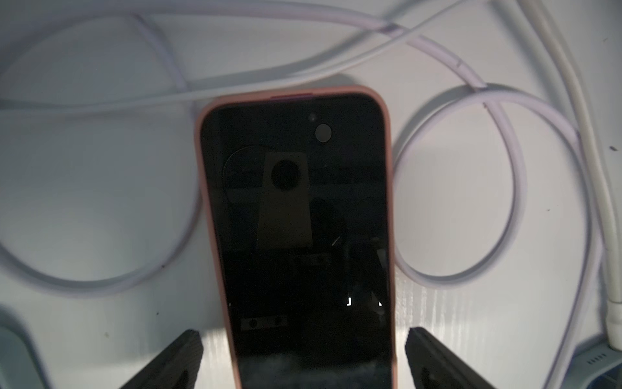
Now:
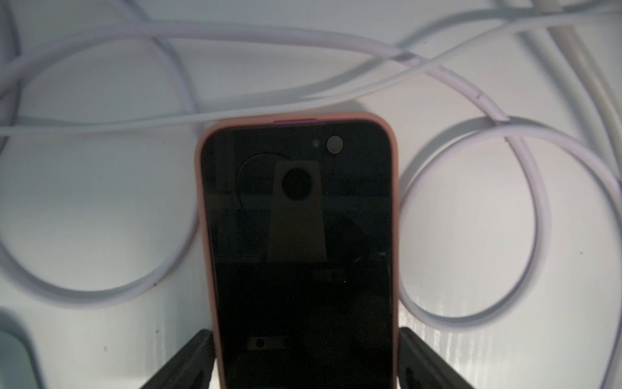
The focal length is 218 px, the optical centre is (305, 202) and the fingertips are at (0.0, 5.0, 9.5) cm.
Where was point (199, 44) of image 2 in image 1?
[184, 20]
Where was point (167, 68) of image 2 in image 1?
[154, 46]
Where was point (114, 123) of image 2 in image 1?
[104, 105]
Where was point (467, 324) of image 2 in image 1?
[452, 281]
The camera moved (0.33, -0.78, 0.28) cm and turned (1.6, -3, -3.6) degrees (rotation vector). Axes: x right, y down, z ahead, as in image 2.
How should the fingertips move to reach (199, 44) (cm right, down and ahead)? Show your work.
Same point in image 1: (184, 20)
Lens distortion: small
Corrected for the turn = (184, 20) rotated by (-1.6, 3, 3.6) degrees = (212, 28)
Shift in y = 28 − 44 = -16 px
Pixels from centre = 28 − 202 = -174 px
Depth = (focal length × move down − pixels from centre × move ahead) / shift = (218 × (-0.78) − (-174) × 0.28) / (-16) = (-170.04 − (-48.72)) / (-16) = -121.32 / (-16) = 7.6 cm
Right of the camera ≈ -3.7 cm
Down from the camera ≈ -5.2 cm
From the fingertips = (right, down, depth) − fingertips = (-3.7, -5.2, 7.6) − (0.0, 5.0, 9.5) = (-3.7, -10.2, -1.9) cm
Between the fingers? no
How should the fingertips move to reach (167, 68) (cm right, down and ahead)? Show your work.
Same point in image 1: (154, 46)
Lens distortion: small
Corrected for the turn = (154, 46) rotated by (-1.6, 3, 3.6) degrees = (182, 52)
Shift in y = 52 − 68 = -16 px
Pixels from centre = 52 − 202 = -150 px
Depth = (focal length × move down − pixels from centre × move ahead) / shift = (218 × (-0.78) − (-150) × 0.28) / (-16) = (-170.04 − (-42)) / (-16) = -128.04 / (-16) = 8.0 cm
Right of the camera ≈ -5.1 cm
Down from the camera ≈ -4.6 cm
From the fingertips = (right, down, depth) − fingertips = (-5.1, -4.6, 8.0) − (0.0, 5.0, 9.5) = (-5.1, -9.6, -1.5) cm
Between the fingers? no
